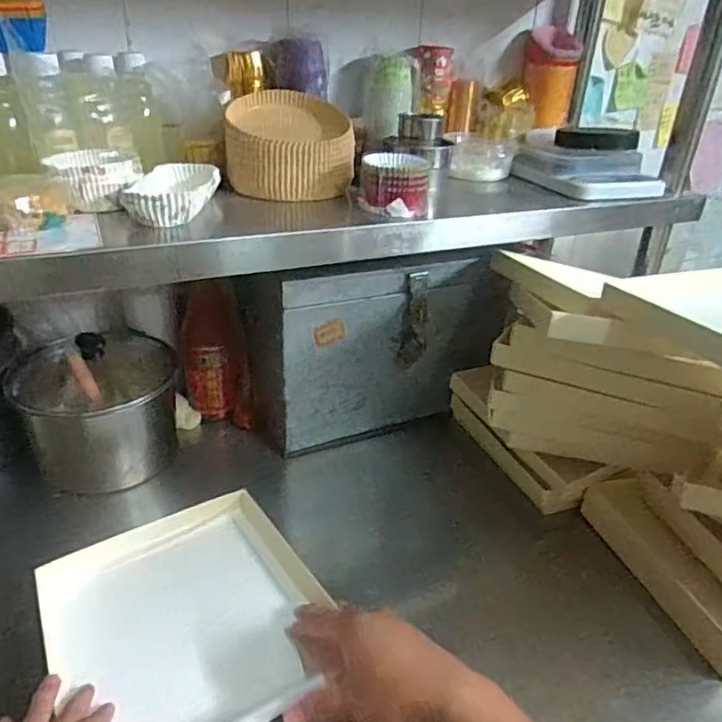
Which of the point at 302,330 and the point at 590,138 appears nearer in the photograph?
the point at 302,330

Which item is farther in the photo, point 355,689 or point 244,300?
point 244,300

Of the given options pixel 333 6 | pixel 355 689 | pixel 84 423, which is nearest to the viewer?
pixel 355 689

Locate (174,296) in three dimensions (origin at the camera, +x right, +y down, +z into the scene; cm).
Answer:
(-24.5, -8.5, 78.2)

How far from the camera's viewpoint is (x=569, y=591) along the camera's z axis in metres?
0.625

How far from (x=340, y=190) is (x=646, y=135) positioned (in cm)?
71.1

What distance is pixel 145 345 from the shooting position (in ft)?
2.622

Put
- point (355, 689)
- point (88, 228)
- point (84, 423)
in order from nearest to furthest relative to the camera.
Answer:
1. point (355, 689)
2. point (88, 228)
3. point (84, 423)

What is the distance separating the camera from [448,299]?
774mm

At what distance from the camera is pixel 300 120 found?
712mm

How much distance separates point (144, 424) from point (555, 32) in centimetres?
83.4

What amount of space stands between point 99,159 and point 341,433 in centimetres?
43.9

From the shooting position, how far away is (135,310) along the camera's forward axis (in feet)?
2.612

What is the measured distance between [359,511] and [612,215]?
1.714 feet

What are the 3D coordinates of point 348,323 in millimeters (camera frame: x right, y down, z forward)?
(-16, -46, 726)

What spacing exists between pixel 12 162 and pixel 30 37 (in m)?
0.126

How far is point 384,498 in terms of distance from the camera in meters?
0.827

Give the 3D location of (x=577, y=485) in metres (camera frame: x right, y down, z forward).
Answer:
(0.240, 0.138, 0.660)

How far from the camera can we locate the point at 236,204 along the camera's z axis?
2.452 ft

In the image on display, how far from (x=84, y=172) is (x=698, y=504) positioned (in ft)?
2.177

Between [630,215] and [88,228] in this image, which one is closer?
[88,228]

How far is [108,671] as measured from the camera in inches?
20.25

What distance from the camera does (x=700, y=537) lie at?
1.924 ft
